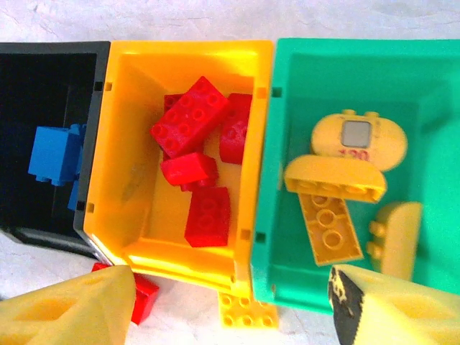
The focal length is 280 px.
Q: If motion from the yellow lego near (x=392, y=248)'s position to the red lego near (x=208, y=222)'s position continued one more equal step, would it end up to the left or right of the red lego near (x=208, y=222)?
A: left
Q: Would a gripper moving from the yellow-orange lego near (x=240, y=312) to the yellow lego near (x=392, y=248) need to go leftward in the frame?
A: no
